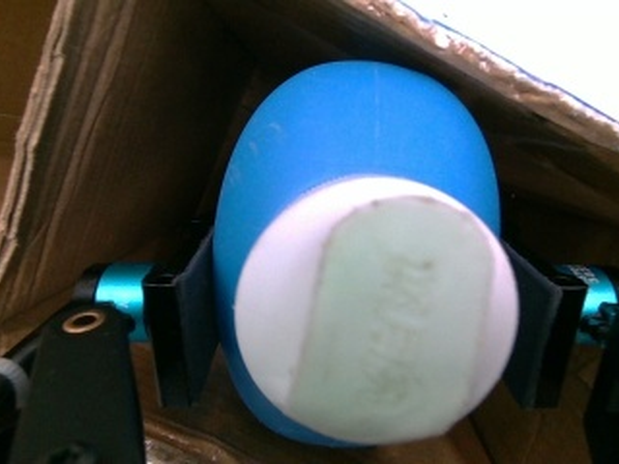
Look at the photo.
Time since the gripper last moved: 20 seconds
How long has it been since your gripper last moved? 20 seconds.
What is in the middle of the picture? It's a blue container with a round white top.
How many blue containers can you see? Just one.
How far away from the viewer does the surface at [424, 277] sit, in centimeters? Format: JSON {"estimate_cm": 6.1}
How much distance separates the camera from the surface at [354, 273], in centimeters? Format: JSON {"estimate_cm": 6.1}
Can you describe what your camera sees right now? I'm looking down into a brown cardboard box, where a blue container with a round white top sits between my two gripper fingers. The top has a pale greenish label or patch with faint markings on it. My fingers are black with bright teal parts on either side.
